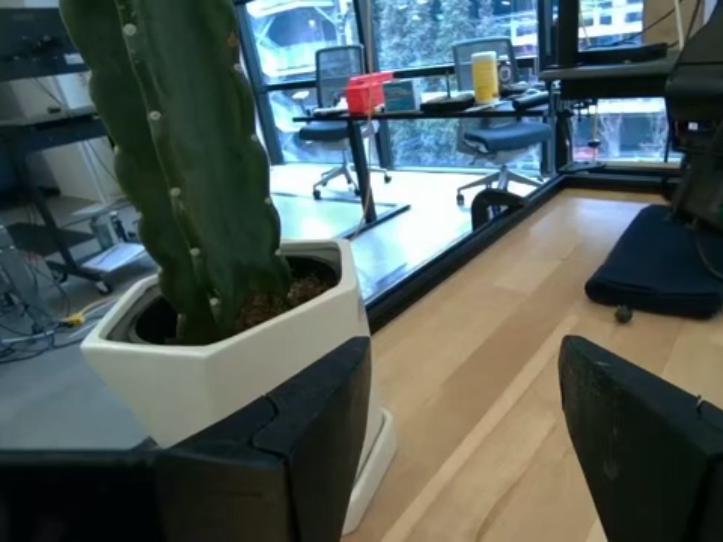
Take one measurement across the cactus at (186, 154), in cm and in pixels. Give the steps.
Real size ≈ 6.3 cm
Edges: (118, 177), (254, 132)
Apparent size = sqrt((254 - 118)^2 + (177 - 132)^2) = 143 px
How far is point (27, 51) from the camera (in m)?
2.702
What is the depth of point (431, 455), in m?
0.320
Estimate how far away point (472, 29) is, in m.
3.302
